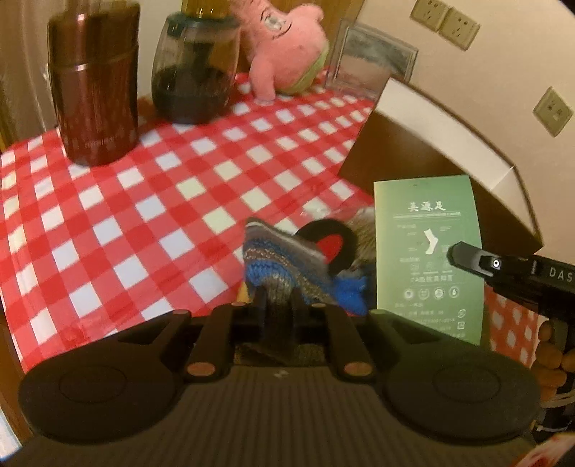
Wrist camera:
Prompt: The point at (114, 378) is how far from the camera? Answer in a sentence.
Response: The point at (114, 378) appears at a camera distance of 49 mm.

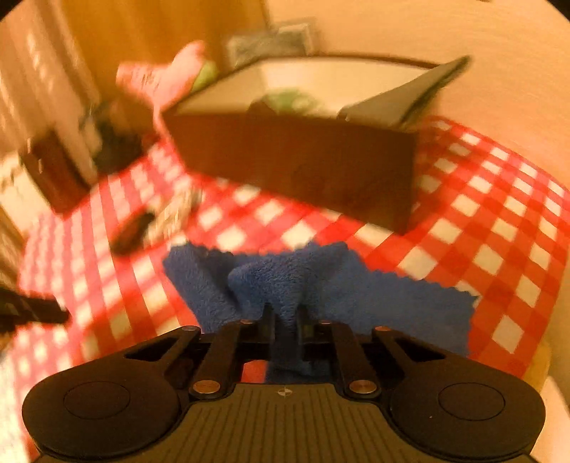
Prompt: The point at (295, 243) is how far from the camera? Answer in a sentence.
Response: The point at (295, 243) appears at a camera distance of 269 mm.

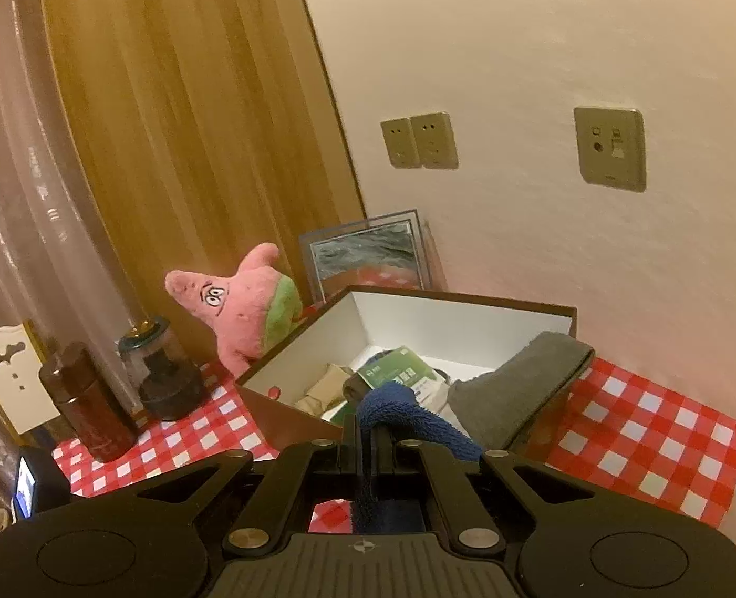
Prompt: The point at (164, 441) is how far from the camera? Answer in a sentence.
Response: The point at (164, 441) appears at a camera distance of 559 mm.

